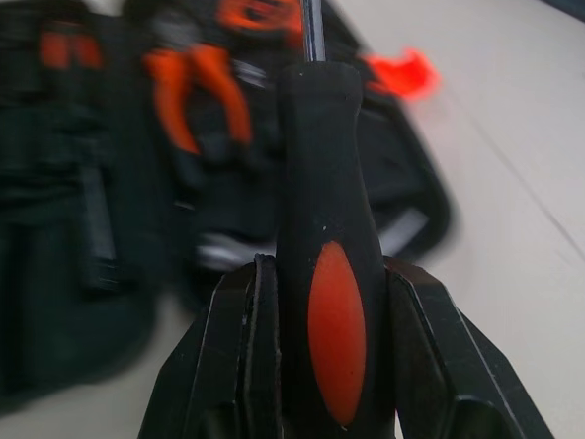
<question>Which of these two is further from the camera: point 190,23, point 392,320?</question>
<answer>Point 190,23</answer>
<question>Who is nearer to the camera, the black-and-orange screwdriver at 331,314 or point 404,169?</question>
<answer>The black-and-orange screwdriver at 331,314</answer>
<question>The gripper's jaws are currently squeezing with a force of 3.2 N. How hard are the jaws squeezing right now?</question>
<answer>3.2 N</answer>
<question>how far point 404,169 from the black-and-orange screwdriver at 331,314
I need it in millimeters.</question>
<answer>159 mm</answer>
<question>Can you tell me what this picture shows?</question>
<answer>A black gripper holds a black-and-orange handled tool with a metal shaft, above an open dark case of tools on a pale surface.</answer>
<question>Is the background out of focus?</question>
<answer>Yes, everything behind the gripper looks blurry.</answer>
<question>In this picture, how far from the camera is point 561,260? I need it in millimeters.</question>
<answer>209 mm</answer>
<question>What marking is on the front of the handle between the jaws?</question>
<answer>An orange-red oval patch</answer>
